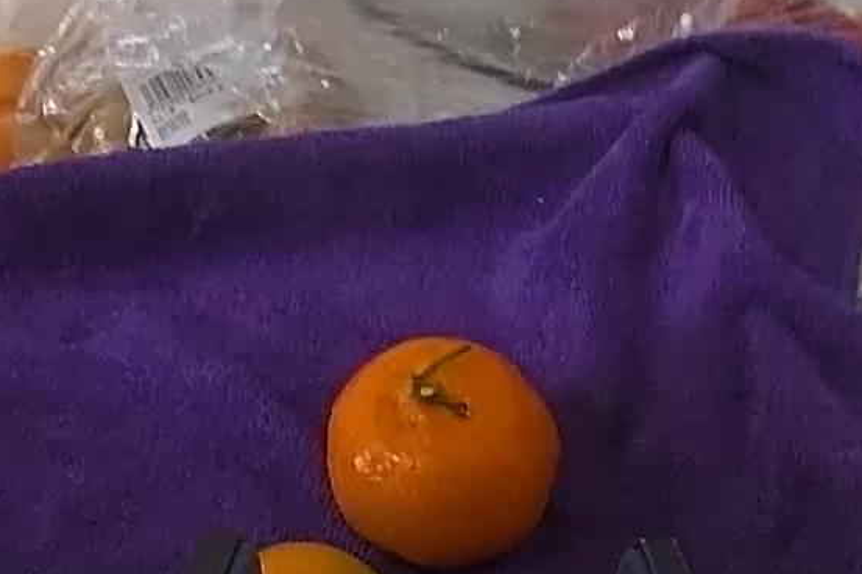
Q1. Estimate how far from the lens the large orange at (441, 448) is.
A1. 0.161 metres

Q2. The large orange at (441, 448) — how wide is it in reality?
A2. 0.041 metres

